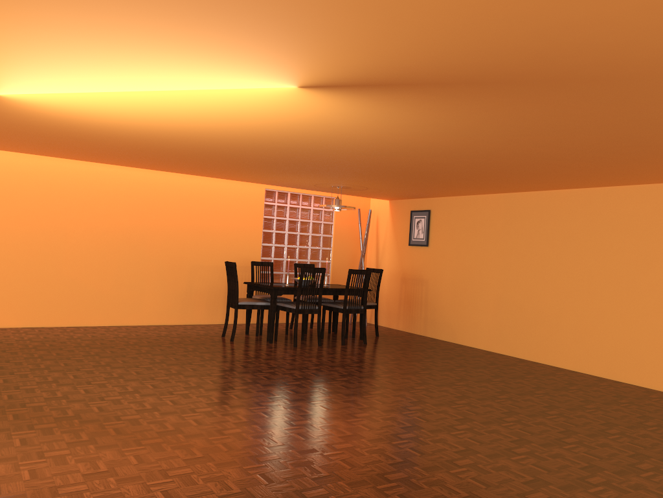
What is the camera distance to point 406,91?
2582 mm

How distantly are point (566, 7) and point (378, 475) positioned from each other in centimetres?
197

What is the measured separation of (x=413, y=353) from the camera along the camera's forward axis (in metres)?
5.77

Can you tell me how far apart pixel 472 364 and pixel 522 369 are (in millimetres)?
451

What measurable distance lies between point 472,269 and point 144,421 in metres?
4.36

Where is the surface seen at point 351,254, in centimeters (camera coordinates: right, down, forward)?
(28, 8, 805)

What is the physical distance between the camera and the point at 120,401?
3440 mm

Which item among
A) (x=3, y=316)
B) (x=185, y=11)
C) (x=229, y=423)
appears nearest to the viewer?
(x=185, y=11)

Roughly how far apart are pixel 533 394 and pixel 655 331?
1334 mm

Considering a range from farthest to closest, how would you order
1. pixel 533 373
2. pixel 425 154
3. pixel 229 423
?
pixel 533 373, pixel 425 154, pixel 229 423

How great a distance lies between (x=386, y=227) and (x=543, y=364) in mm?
2981

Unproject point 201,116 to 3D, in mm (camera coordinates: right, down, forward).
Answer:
(-761, -776, 3364)

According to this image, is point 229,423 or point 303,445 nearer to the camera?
point 303,445

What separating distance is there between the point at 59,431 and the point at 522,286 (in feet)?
14.9

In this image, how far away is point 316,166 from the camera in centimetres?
511

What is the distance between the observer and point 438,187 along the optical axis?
19.9 ft

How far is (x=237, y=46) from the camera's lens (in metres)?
2.14

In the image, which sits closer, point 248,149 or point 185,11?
point 185,11

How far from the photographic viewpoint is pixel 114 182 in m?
6.30

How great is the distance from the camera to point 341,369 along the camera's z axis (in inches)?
187

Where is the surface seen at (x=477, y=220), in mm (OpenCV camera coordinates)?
(1649, -325, 6485)

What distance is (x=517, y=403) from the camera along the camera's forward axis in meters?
3.99

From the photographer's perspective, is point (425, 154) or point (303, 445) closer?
point (303, 445)
